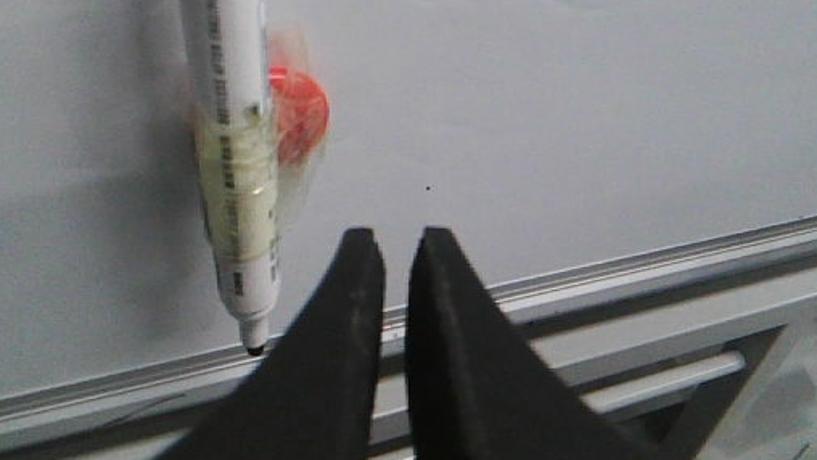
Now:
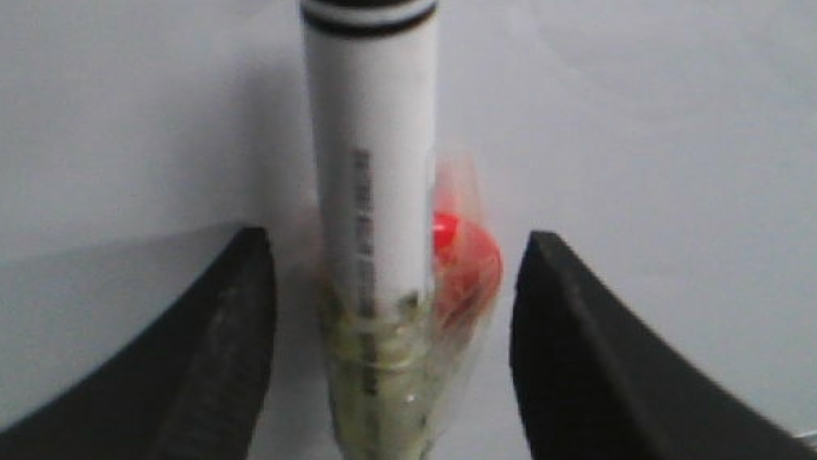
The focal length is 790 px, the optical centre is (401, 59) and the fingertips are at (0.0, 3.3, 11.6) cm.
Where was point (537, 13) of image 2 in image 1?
out of view
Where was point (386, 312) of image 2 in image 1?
[237, 119]
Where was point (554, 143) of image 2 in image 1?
[358, 13]
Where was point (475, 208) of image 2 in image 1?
[304, 63]
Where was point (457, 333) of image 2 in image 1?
[296, 156]
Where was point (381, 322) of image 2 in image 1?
[234, 126]
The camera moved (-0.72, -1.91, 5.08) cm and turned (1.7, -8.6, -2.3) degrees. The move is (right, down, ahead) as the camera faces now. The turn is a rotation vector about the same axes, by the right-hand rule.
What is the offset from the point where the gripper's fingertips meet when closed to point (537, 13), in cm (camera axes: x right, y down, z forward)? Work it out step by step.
Match in image 1: out of view, so can't triangulate
Depth by eye ≈ 11.8 cm
Right of the camera = (x - centre x) * depth / focal length = (537 - 401) * 11.8 / 790 = 2.0 cm
Down from the camera = (y - centre y) * depth / focal length = (13 - 59) * 11.8 / 790 = -0.7 cm
From the fingertips = (right, down, depth) - fingertips = (2.0, -0.7, 11.8) - (0.0, 3.3, 11.6) = (2.0, -4.0, 0.2) cm
Between the fingers? no
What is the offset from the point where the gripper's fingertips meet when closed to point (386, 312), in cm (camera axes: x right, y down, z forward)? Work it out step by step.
Match in image 1: (237, 119)
Lens distortion: small
Corrected for the turn = (237, 119) rotated by (-1.7, 8.6, 2.3) degrees = (355, 137)
Shift in y = 137 - 312 = -175 px
Pixels from centre = 137 - 59 = 78 px
Depth = (focal length * move down - pixels from centre * move ahead) / shift = (790 * (-1.91) - 78 * 5.08) / (-175) = (-1508.9 - 396.24) / (-175) = -1905.14 / (-175) = 10.9 cm
Right of the camera = (x - centre x) * depth / focal length = (386 - 401) * 10.9 / 790 = -0.2 cm
Down from the camera = (y - centre y) * depth / focal length = (312 - 59) * 10.9 / 790 = 3.5 cm
From the fingertips = (right, down, depth) - fingertips = (-0.2, 3.5, 10.9) - (0.0, 3.3, 11.6) = (-0.2, 0.2, -0.7) cm
Between the fingers? yes
